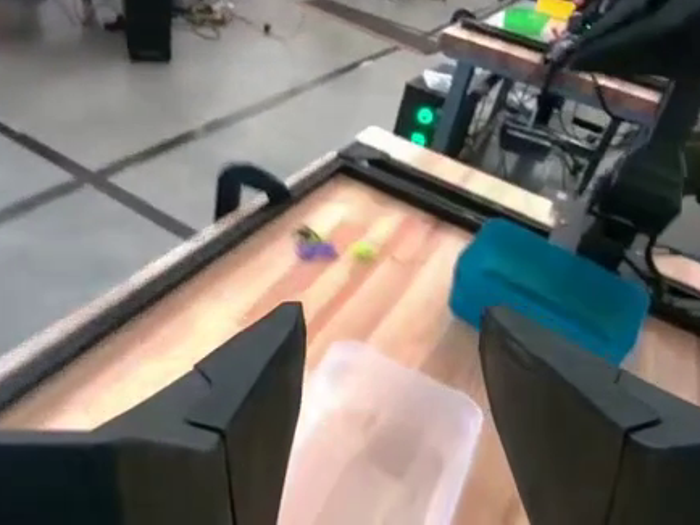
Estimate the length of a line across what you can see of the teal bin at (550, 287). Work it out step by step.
True size ~ 18.3 cm
Edge pixels: (459, 259), (636, 339)
Apparent size = sqrt((636 - 459)**2 + (339 - 259)**2) = 194 px
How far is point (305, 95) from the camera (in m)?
3.145
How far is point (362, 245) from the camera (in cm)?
63.5
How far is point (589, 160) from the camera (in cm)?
247.8
